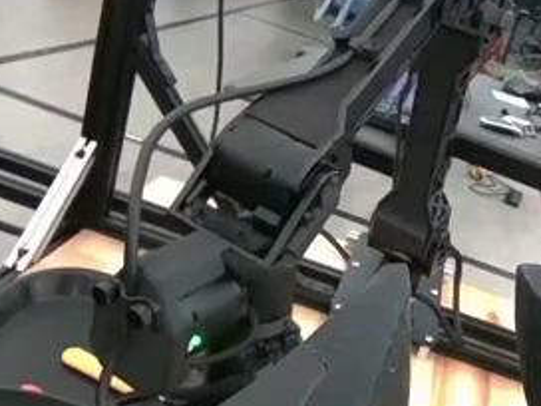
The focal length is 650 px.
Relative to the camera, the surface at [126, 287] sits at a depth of 0.357m.
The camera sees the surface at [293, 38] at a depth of 4.891m.
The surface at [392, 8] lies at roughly 0.435m from the camera.
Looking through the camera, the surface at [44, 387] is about 0.579m away.
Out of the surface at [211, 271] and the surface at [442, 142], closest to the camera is the surface at [211, 271].
